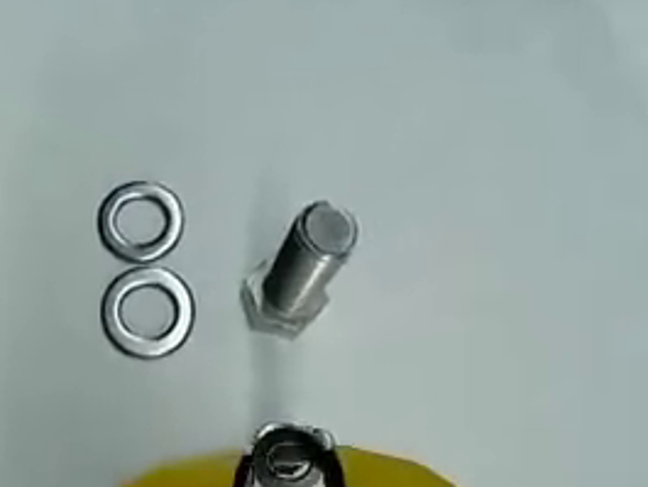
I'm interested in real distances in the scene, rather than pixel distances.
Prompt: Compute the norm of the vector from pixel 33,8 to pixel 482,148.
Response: 0.264 meters

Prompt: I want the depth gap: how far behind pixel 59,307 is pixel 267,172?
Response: 0.050 meters

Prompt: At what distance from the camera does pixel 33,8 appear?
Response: 0.233 meters

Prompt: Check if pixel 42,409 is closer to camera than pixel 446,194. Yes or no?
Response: yes

